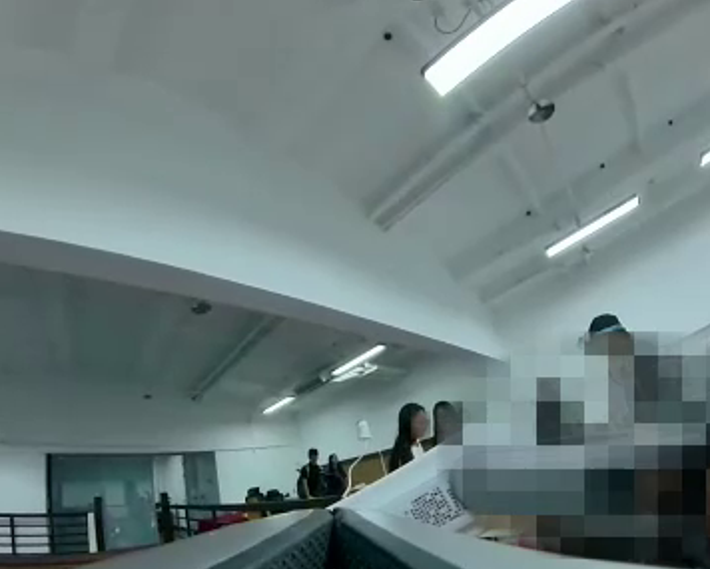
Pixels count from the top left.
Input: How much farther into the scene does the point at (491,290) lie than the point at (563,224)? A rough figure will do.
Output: Roughly 1.2 m.
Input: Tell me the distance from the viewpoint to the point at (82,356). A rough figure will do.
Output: Roughly 4.2 m.
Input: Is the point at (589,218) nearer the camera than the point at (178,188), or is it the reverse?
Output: The point at (178,188).
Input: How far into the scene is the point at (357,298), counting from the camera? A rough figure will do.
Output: Roughly 2.8 m.
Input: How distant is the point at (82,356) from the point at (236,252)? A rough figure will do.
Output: Roughly 4.9 m.
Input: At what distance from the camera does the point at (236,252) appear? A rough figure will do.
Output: Roughly 2.1 m.
